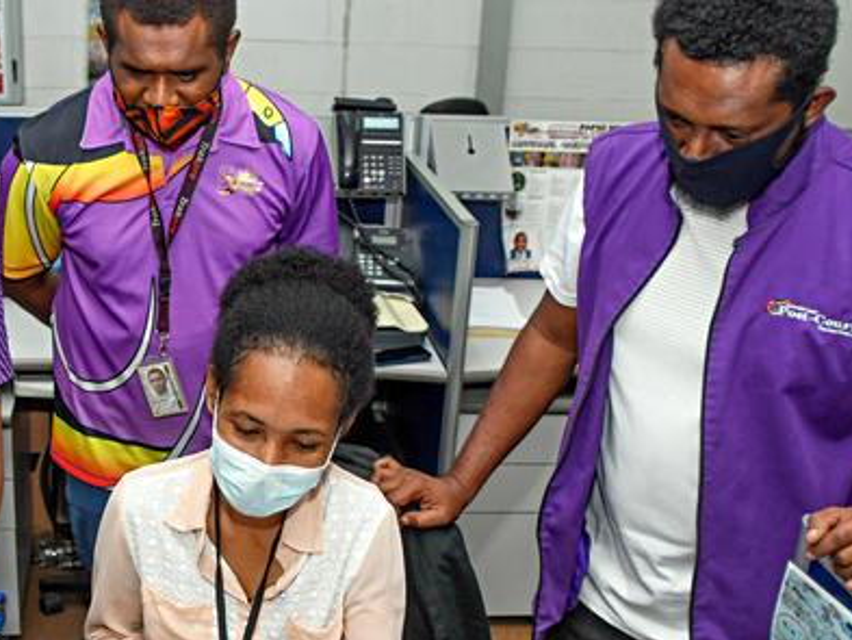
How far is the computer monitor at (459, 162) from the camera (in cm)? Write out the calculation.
Edges: (417, 153), (509, 153)
Real size parallel to the image plane ≈ 25.1 cm
Apparent size = 509 - 417 = 92 px
Focal length ≈ 1160 px
Distance = focal length * real size / apparent size = 1160 * 25.1 / 92 = 316.5 cm
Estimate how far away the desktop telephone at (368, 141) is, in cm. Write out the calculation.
Edges: (368, 98), (368, 196)
Real size parallel to the image plane ≈ 25.5 cm
Apparent size = 196 - 98 = 98 px
Distance = focal length * real size / apparent size = 1160 * 25.5 / 98 = 301.8 cm
